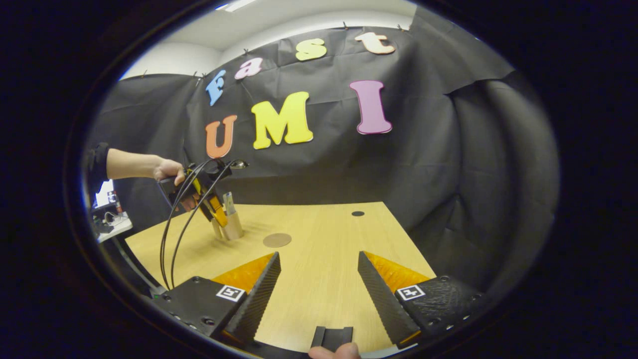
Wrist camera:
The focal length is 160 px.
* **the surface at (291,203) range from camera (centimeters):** 84.8
